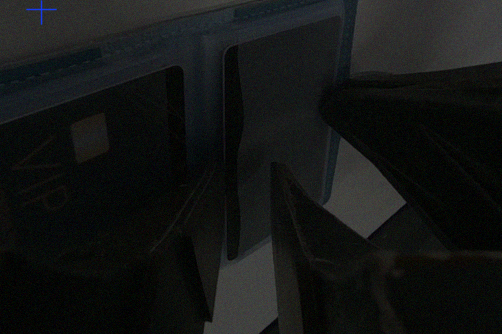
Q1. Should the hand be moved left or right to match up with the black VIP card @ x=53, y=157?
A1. Left.

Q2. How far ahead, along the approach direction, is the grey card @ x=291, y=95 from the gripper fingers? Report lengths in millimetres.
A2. 24 mm.

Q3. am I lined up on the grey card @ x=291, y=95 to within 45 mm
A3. Yep.

